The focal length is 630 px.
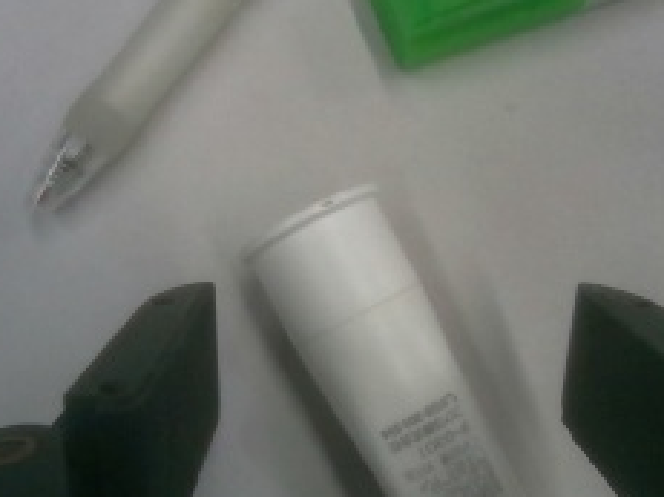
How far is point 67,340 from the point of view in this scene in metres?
0.12

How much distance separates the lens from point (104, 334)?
11.5 cm

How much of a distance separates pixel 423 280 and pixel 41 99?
8.2 centimetres

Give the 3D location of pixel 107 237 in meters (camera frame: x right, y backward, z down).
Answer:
(-0.042, -0.119, -0.002)

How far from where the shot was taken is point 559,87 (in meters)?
0.13

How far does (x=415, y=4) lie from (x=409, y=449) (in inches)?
3.15

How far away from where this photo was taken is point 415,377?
9.5 cm

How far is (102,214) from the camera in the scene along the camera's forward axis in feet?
0.39

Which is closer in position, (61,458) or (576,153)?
(61,458)

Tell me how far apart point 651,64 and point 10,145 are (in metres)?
0.13

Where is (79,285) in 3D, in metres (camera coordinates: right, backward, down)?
(-0.047, -0.117, 0.007)

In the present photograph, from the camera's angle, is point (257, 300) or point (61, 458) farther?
point (257, 300)

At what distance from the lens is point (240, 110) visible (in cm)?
12.5

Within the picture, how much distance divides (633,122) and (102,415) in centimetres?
11.7

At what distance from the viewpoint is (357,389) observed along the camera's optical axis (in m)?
0.10

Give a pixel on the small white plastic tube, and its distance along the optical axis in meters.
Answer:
[403,412], 0.094 meters

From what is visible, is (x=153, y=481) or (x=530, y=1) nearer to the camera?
(x=153, y=481)

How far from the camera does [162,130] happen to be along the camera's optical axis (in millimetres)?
123
